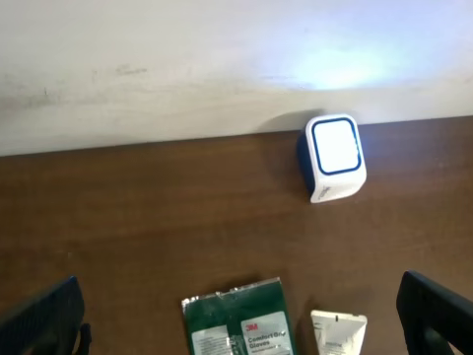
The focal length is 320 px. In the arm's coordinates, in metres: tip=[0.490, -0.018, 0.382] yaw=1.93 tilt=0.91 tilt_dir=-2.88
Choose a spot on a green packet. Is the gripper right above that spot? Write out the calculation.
Green packet: at (237, 319)
Where the gripper would land: (208, 322)
Offset right in the image ≈ 0.041 m
Offset up in the image ≈ 0.003 m
Image right, in the arm's axes = (cos(yaw), sin(yaw)) = (cos(1.93), sin(1.93)) = (-0.352, 0.936)
Image up, in the arm's axes = (-sin(yaw), cos(yaw)) = (-0.936, -0.352)
Move = offset right × image right + offset up × image up = 0.041 × (-0.352, 0.936) + 0.003 × (-0.936, -0.352) = (-0.017, 0.037) m
Goal = tip + move = (0.490, -0.018) + (-0.017, 0.037) = (0.473, 0.019) m
Distance to move = √((-0.017)² + 0.037²) = 0.041 m
Lined up (within 0.02 m)? 0.041 ≥ 0.02, so no
